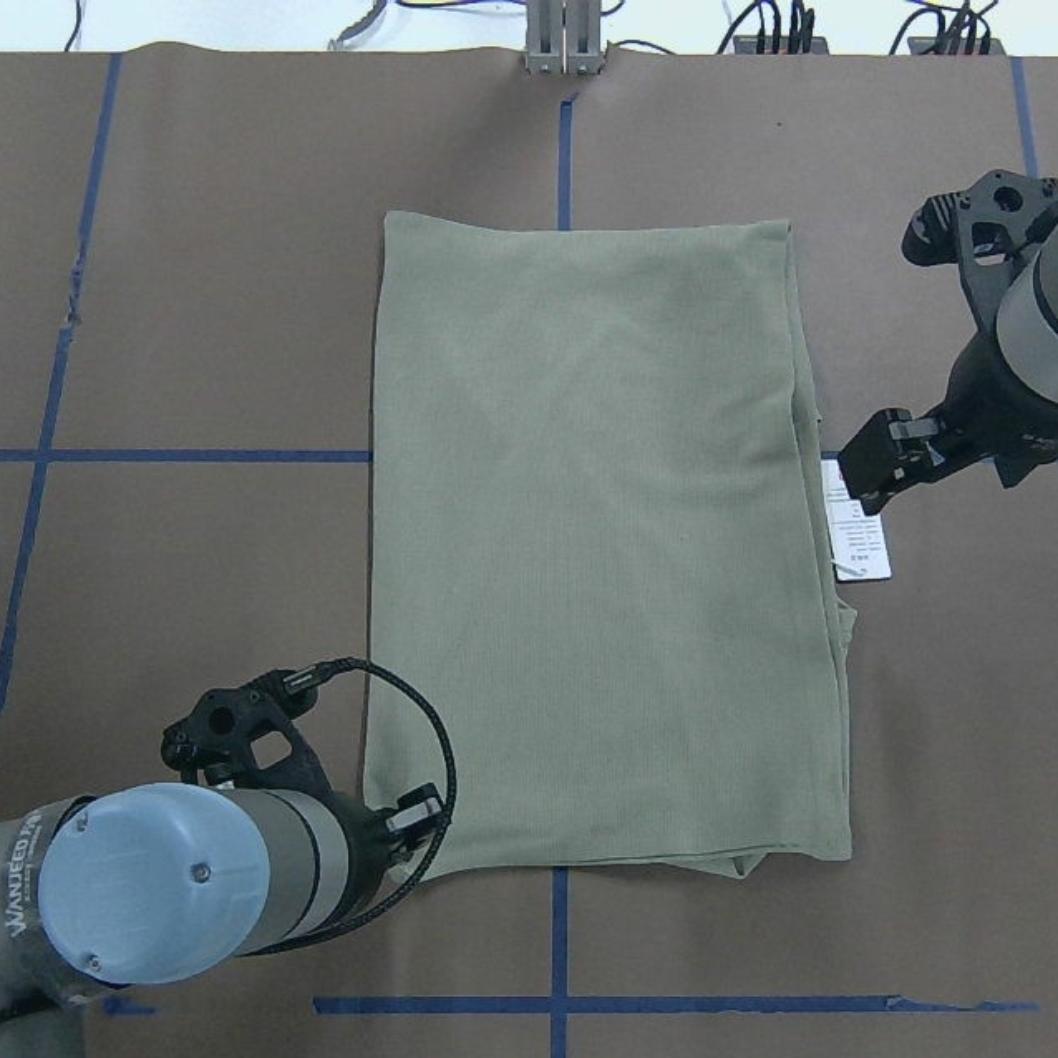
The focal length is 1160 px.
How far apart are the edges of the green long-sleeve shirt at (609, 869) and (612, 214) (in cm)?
54.2
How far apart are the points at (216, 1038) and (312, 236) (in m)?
0.632
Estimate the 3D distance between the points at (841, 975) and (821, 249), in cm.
58.1
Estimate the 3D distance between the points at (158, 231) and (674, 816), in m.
0.644
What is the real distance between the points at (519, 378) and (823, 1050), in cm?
54.0
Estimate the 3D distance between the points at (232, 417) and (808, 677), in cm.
48.7
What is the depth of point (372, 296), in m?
0.941
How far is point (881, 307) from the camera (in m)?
0.952
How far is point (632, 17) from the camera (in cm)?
120.4
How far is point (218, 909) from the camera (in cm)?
44.7
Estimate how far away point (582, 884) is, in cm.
78.7
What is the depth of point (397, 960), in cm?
76.6
